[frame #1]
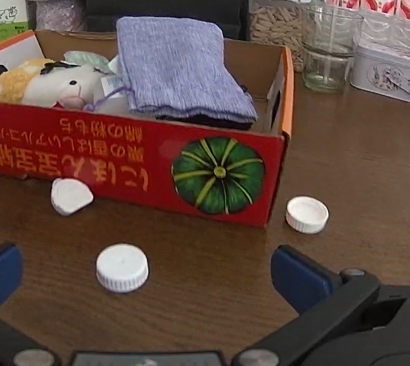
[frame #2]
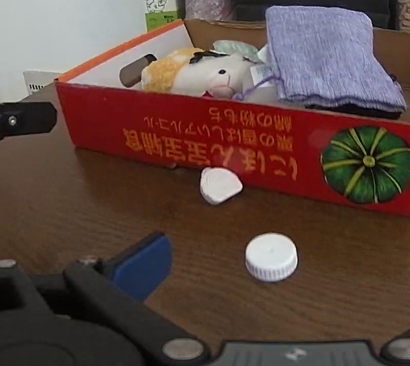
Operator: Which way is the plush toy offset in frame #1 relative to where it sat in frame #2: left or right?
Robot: Left.
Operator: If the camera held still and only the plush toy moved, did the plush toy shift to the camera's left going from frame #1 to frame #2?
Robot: No.
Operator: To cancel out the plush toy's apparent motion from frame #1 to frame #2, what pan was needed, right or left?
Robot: Right.
